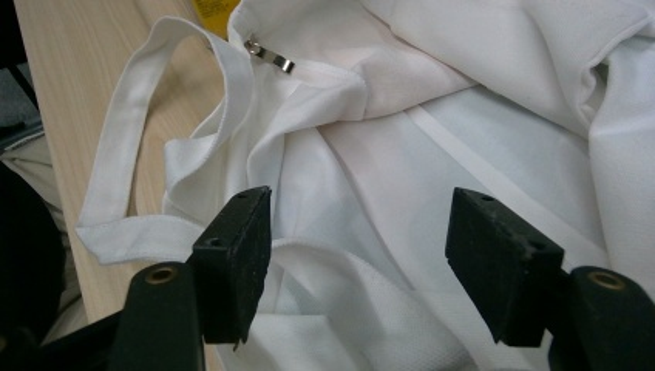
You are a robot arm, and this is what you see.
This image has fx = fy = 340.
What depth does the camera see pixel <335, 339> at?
roughly 11.9 centimetres
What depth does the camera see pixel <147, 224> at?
roughly 15.0 centimetres
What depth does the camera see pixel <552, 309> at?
roughly 6.8 centimetres
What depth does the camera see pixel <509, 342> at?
roughly 7.3 centimetres
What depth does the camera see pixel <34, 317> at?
roughly 26.5 centimetres
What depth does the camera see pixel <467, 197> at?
roughly 9.2 centimetres
